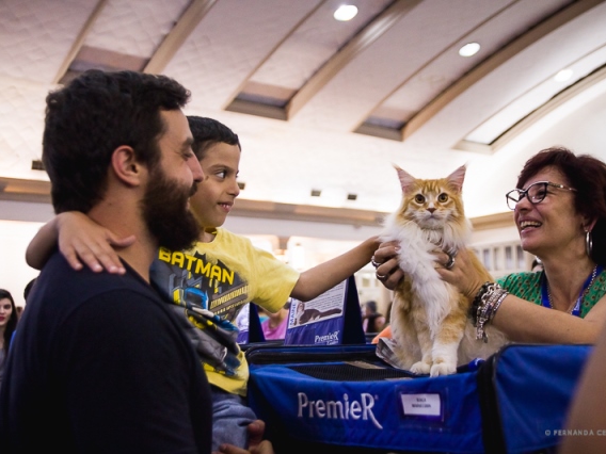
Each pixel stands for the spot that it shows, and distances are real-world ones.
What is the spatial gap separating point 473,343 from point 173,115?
105cm

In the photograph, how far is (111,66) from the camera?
10.3 metres

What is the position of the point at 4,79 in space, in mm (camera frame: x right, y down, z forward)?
(-4687, -2323, 9572)

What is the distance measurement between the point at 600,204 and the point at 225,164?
1.18 metres

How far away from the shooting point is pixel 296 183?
13.4 meters

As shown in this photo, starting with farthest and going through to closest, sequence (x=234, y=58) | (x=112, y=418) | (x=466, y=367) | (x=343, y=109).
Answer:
(x=343, y=109)
(x=234, y=58)
(x=466, y=367)
(x=112, y=418)

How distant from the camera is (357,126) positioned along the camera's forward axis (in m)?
12.5

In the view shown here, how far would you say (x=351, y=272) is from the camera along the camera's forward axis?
215 centimetres

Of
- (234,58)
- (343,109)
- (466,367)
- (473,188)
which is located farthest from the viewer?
(473,188)

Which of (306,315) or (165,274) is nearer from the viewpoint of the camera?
(165,274)

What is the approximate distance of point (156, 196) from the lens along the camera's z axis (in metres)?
1.20

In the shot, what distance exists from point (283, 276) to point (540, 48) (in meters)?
11.1

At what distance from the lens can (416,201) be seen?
6.62 feet

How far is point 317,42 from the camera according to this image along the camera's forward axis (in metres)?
10.5

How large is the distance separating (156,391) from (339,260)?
1.28m

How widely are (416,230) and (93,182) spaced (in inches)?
40.8

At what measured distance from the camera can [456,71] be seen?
1206cm

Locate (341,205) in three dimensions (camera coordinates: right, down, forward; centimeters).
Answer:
(92, -52, 1434)

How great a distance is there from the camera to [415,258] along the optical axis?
5.74ft

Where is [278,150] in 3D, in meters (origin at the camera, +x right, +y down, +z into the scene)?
(-0.50, -1.58, 12.56)

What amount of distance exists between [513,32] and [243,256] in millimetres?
10728

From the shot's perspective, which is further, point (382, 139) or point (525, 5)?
point (382, 139)
